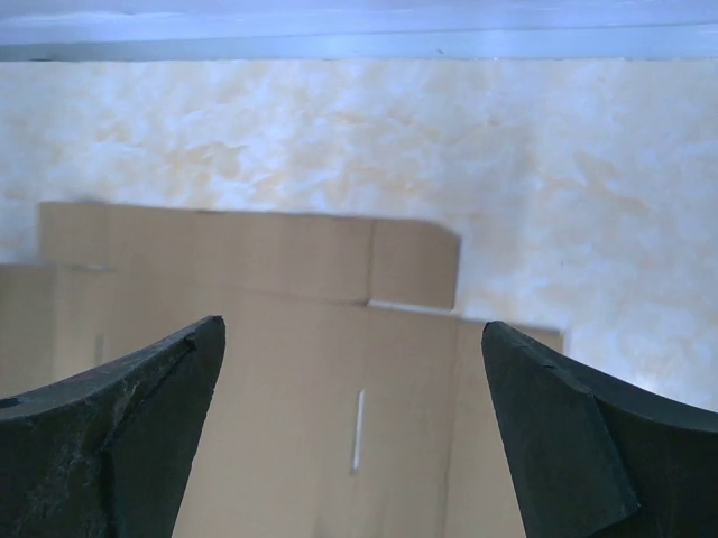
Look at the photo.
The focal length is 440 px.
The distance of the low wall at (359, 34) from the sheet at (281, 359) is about twenty-four centimetres.
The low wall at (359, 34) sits thirty-one centimetres from the camera.
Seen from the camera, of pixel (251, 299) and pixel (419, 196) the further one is pixel (251, 299).
